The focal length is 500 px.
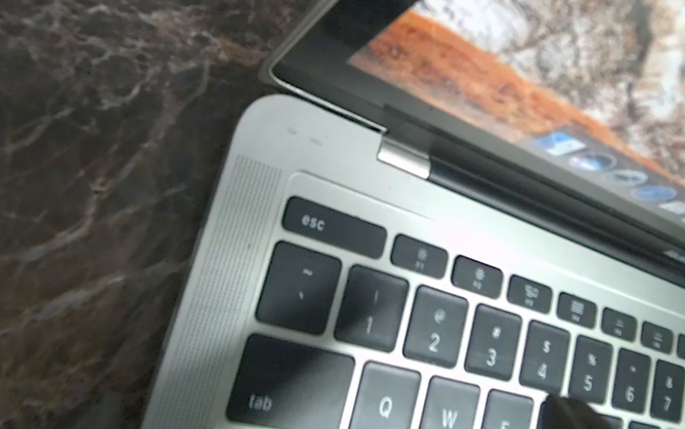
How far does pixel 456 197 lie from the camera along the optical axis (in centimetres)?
12.8

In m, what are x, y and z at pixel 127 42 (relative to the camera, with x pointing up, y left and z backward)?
(0.033, 0.045, -0.098)

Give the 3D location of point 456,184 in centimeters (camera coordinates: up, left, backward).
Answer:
(0.8, -2.9, -12.8)

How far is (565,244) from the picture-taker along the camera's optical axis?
0.474 ft

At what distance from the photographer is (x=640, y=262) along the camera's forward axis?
158 millimetres

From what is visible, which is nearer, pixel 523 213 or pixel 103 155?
pixel 103 155

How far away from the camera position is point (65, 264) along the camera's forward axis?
0.10m

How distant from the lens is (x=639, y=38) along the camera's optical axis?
6.9cm

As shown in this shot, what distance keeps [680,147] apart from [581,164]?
20 millimetres

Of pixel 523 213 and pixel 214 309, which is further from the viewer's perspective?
pixel 523 213

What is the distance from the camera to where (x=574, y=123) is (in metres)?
0.09

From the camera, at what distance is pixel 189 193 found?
0.347 ft

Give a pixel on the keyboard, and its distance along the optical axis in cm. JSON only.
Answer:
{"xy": [441, 418], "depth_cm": 12.8}

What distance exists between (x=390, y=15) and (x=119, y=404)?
0.08 m

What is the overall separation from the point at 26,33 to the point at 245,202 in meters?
0.05

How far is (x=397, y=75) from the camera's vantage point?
9.0cm

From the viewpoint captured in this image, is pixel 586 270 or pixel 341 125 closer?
pixel 341 125

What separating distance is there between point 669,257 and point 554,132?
0.09m
